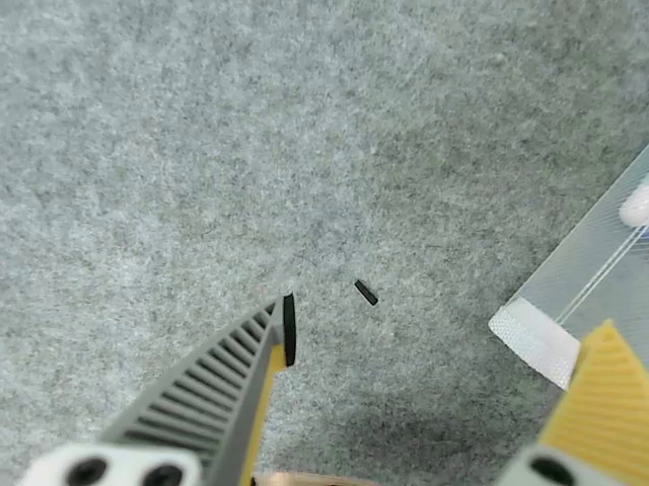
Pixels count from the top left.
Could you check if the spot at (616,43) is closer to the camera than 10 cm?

No.

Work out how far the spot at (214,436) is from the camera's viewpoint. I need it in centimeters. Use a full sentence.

The spot at (214,436) has a depth from the camera of 8.0 cm.

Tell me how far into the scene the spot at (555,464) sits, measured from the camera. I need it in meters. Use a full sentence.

The distance between the lens and the spot at (555,464) is 0.066 m.

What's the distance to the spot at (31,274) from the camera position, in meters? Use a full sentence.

The camera sees the spot at (31,274) at a depth of 0.185 m.

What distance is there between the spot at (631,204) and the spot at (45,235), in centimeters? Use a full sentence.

The actual distance between the spot at (631,204) and the spot at (45,235) is close to 22.8 cm.

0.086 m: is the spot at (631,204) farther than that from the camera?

Yes.

